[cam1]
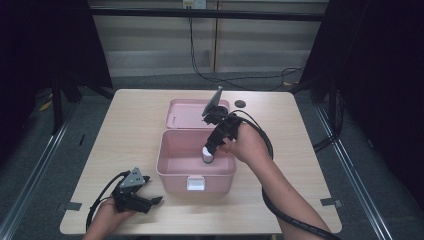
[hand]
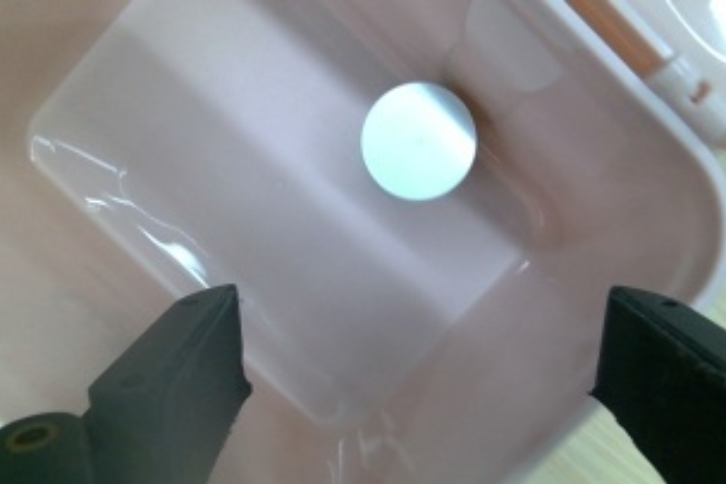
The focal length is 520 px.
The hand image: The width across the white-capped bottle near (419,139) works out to 4.0 cm.
